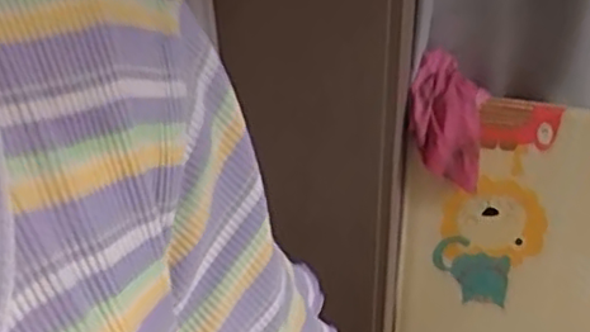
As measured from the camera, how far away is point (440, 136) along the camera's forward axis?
3.213 ft

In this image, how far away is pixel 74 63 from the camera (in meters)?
0.193

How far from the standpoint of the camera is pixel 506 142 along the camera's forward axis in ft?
3.229

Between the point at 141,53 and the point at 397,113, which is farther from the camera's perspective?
the point at 397,113

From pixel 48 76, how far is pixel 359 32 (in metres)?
0.817

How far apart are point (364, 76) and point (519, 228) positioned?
0.309 m

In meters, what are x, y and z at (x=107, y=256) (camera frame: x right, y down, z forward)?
(-0.046, 0.023, 0.198)

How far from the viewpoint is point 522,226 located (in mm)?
1036

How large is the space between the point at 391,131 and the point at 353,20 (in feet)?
0.501

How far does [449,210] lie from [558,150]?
6.88 inches

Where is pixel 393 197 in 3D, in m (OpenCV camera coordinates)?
(0.140, 0.043, 1.045)

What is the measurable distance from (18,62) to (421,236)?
933 millimetres

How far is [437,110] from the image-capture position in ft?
3.260

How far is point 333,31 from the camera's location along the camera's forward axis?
101.3 cm

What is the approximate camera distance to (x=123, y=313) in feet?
0.660

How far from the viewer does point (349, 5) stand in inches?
38.56

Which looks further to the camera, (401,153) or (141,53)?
(401,153)

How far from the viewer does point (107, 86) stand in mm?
199

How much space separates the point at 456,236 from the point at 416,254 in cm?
6.5

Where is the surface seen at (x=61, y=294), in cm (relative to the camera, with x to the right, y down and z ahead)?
(-5.4, 3.0, 18.6)
